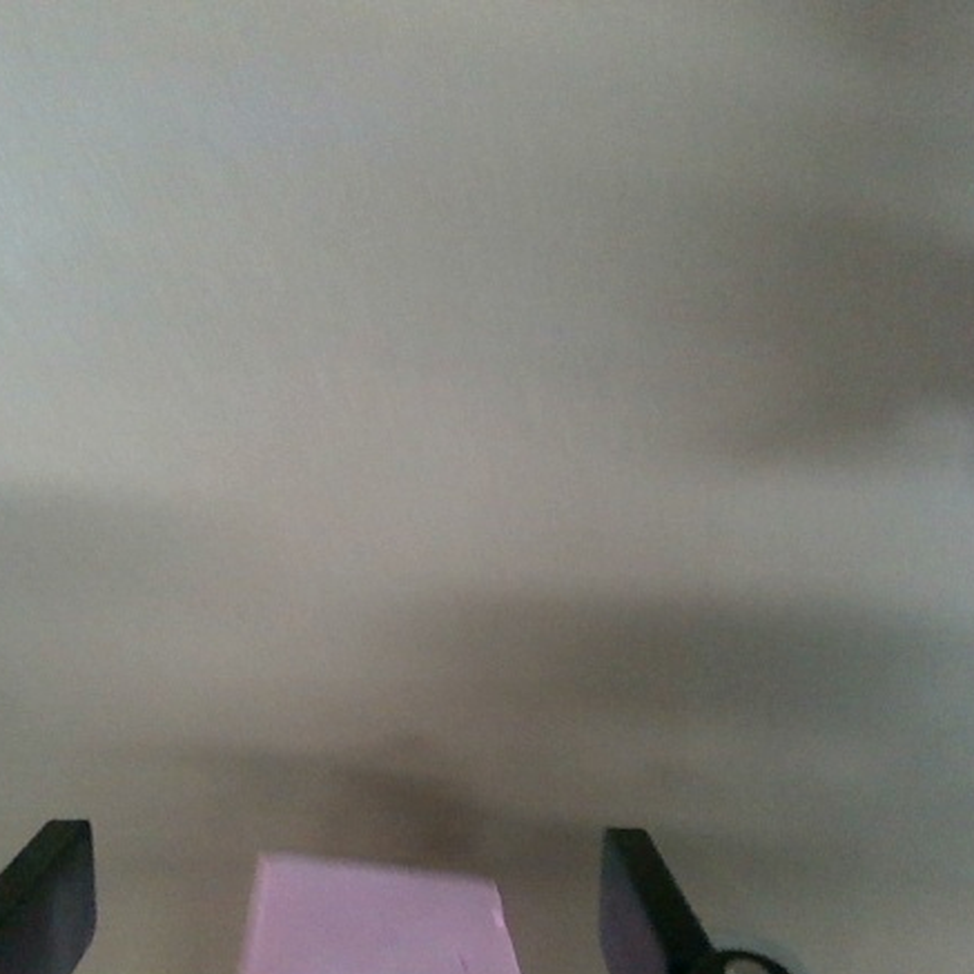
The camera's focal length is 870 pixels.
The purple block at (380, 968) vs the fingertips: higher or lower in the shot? Lower
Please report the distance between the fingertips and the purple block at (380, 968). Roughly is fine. Roughly 2 centimetres
